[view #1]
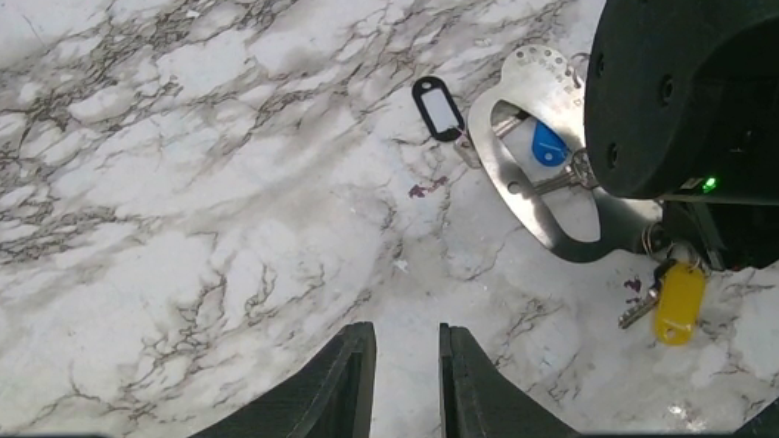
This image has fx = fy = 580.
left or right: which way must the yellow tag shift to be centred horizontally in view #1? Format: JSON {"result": "left"}
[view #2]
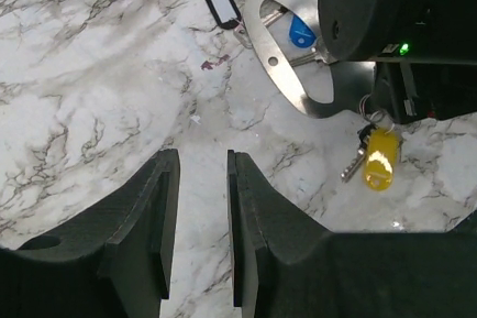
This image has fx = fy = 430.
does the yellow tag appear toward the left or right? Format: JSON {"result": "right"}
